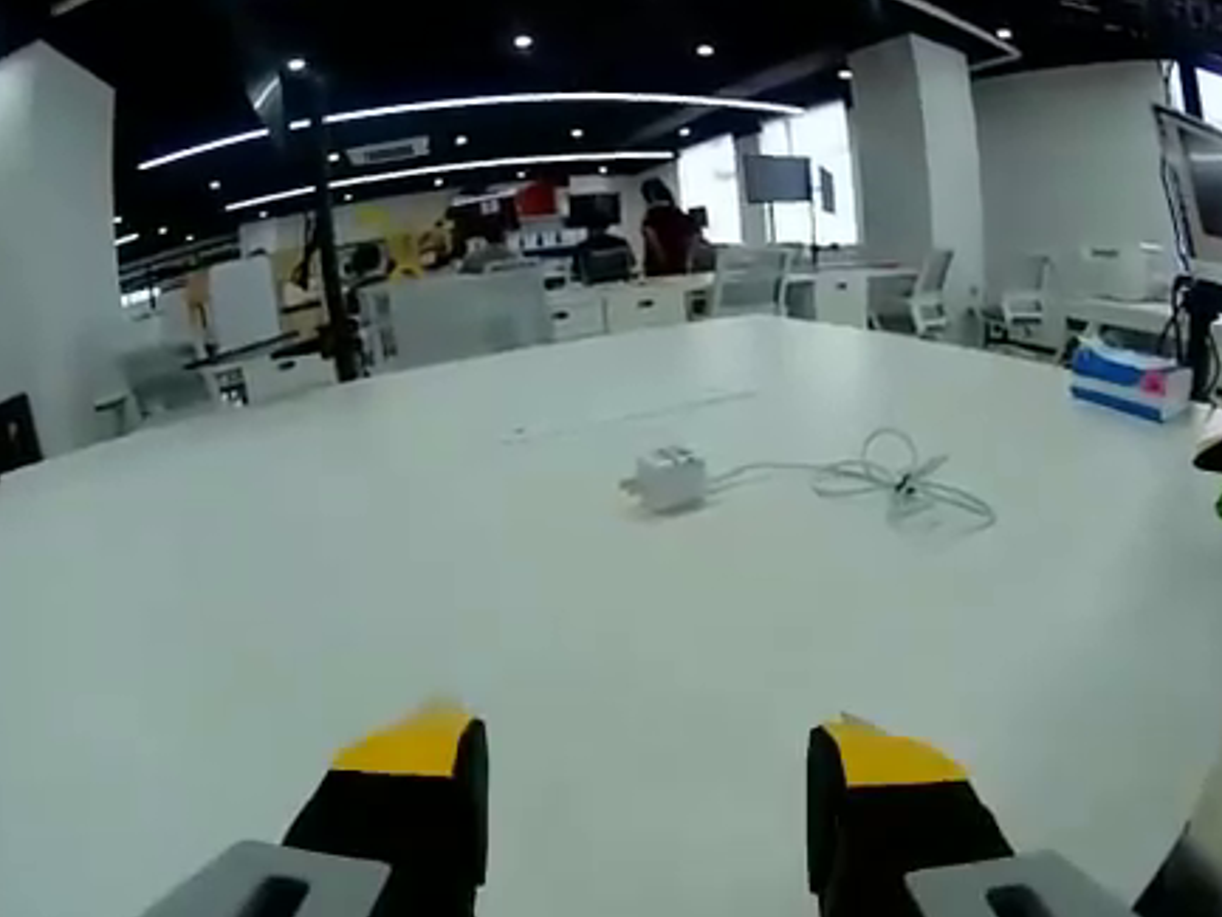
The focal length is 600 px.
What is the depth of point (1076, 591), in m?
0.25
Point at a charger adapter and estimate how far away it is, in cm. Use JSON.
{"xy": [670, 481], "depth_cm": 40.2}
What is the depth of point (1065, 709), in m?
0.18
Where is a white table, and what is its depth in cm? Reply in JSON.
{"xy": [255, 591], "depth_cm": 33.5}
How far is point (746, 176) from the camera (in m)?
4.19
